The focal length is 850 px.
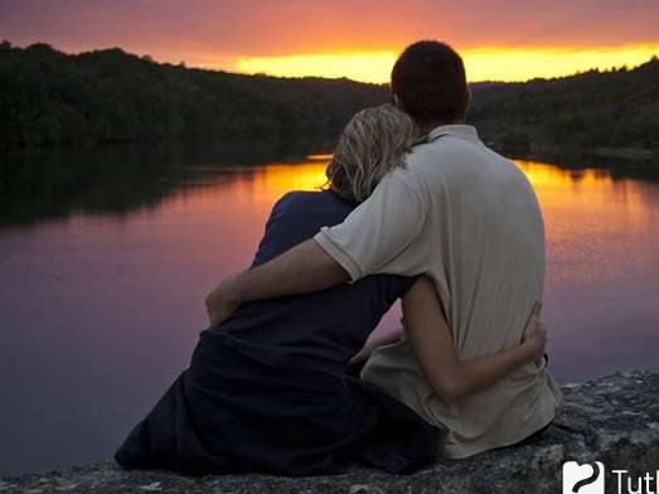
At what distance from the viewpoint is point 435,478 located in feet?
5.39

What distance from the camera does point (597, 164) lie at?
3997 centimetres

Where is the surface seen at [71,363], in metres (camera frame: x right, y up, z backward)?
(-3.25, -1.47, -10.77)

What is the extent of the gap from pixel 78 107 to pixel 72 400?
192 feet

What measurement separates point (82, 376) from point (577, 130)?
158ft

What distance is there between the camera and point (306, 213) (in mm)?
1707

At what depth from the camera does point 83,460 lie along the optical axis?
26.0ft

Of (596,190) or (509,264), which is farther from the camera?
(596,190)

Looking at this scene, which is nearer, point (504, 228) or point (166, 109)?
point (504, 228)

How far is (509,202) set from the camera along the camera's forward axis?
1723 mm

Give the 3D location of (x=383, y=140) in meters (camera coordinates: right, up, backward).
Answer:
(0.11, 0.21, -1.65)

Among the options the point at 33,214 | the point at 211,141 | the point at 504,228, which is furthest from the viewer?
the point at 211,141

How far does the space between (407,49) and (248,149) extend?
62.3 metres

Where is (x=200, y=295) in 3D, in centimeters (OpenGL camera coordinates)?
(-216, -82, -1431)

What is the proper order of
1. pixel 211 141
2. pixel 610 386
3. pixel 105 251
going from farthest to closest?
1. pixel 211 141
2. pixel 105 251
3. pixel 610 386

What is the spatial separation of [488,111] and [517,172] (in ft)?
239

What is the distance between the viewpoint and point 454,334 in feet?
5.71

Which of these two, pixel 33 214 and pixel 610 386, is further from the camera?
pixel 33 214

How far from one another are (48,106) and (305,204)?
61.1 m

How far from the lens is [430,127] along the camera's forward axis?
1.76 m

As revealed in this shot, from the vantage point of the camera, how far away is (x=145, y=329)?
12070 millimetres

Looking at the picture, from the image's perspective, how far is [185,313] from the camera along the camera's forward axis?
1302 centimetres

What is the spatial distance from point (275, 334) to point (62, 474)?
584 mm
